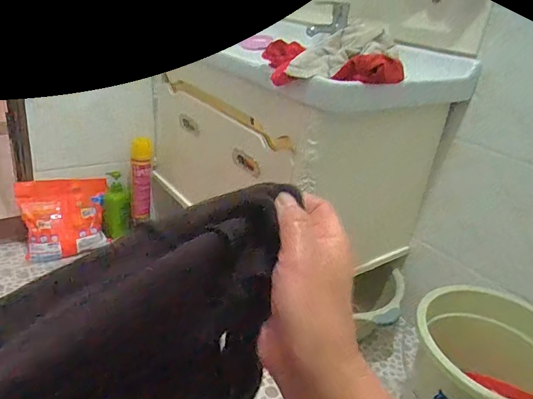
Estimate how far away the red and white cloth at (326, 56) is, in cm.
81.6
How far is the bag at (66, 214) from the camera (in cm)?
137.2
